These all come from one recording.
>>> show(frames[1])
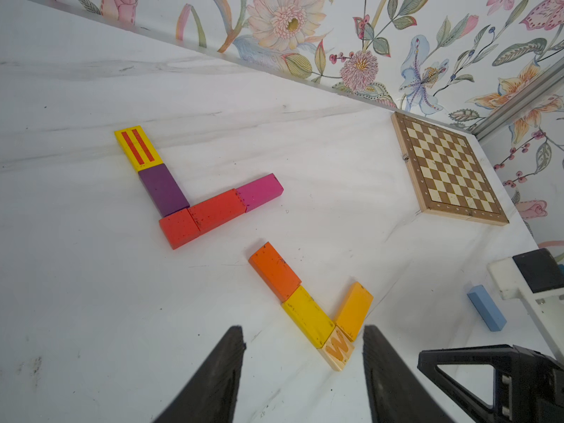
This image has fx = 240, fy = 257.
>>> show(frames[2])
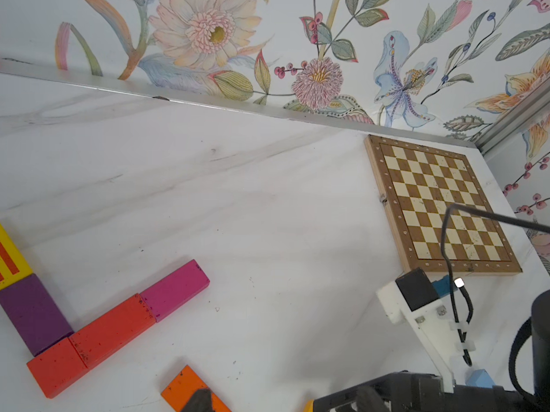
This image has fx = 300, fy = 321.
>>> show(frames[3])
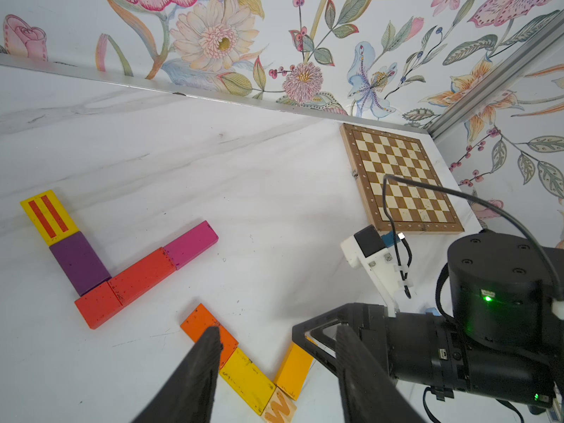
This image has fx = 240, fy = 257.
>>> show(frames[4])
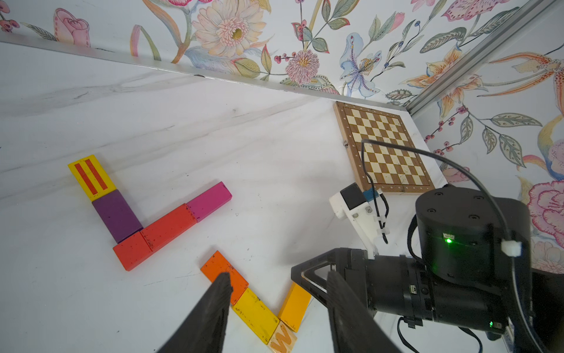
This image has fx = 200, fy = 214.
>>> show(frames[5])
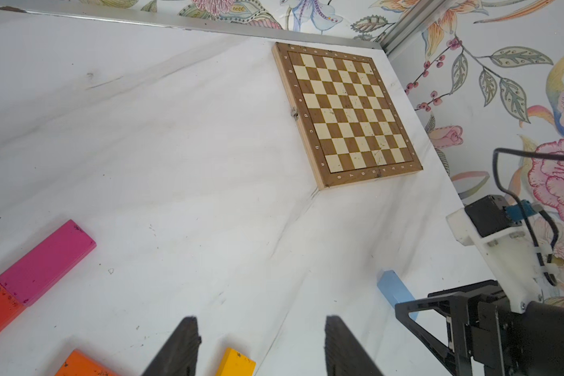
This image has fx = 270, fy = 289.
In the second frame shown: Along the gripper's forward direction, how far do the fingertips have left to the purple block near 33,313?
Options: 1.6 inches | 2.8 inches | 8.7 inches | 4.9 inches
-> 4.9 inches
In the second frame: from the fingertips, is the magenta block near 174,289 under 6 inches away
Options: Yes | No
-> No
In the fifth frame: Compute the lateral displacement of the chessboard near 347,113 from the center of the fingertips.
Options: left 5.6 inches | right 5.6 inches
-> right 5.6 inches
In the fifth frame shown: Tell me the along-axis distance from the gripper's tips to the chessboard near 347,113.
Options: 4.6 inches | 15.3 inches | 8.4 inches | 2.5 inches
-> 15.3 inches
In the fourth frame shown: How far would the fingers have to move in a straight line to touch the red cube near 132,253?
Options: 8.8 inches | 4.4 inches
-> 8.8 inches
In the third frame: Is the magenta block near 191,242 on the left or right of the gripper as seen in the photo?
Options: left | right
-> left
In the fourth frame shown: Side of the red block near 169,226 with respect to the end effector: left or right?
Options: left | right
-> left
